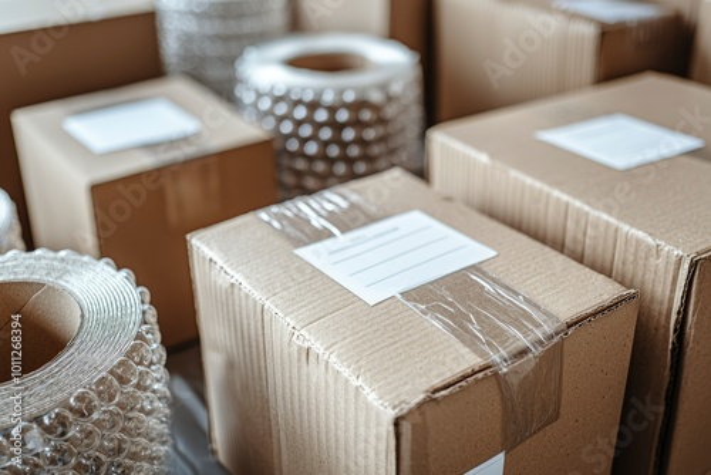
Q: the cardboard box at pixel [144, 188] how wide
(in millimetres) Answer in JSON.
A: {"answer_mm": 221}
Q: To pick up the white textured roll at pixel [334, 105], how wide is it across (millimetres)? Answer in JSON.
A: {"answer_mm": 186}
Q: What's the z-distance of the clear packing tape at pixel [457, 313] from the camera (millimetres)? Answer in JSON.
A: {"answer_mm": 830}
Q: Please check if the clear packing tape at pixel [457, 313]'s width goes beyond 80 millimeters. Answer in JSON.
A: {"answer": false}
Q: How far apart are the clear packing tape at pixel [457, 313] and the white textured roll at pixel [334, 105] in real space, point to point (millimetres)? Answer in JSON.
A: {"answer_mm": 417}
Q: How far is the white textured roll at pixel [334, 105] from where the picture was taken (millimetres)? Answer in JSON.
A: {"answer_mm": 1198}
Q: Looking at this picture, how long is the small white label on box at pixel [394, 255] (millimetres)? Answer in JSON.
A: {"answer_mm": 135}
